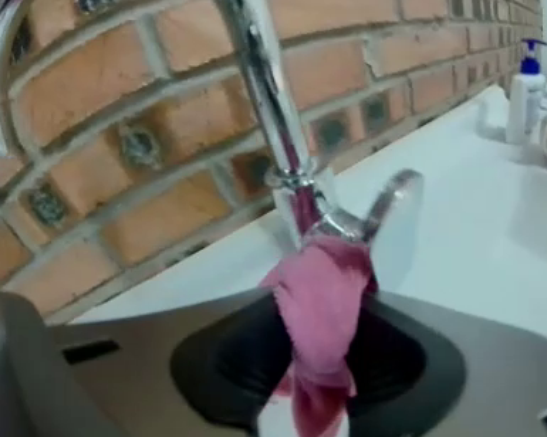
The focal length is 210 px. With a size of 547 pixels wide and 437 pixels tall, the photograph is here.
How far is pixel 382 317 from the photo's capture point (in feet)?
0.241

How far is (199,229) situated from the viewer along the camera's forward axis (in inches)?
8.25

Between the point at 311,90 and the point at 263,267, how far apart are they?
169mm

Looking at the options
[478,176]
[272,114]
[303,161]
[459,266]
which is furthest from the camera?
[478,176]

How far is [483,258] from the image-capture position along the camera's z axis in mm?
145

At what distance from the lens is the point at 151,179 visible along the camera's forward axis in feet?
0.559

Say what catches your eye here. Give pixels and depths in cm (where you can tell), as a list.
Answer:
- chrome faucet [226, 2]: 6.4 cm
- soap bottle [523, 98]
- bunched pink cloth [321, 314]: 8.9 cm

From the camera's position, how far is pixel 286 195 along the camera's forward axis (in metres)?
0.137

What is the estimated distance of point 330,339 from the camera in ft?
0.295

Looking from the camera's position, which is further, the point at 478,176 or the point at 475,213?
the point at 478,176

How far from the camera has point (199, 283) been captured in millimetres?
205

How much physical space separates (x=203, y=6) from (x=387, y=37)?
0.613ft

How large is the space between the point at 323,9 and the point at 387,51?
0.300 feet

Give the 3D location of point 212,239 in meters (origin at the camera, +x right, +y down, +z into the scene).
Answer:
(-0.061, 0.021, 0.220)

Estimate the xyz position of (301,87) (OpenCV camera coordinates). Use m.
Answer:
(0.021, -0.115, 0.166)

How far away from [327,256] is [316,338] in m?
0.037

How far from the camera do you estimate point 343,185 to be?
225 millimetres

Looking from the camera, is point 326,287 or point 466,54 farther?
point 466,54
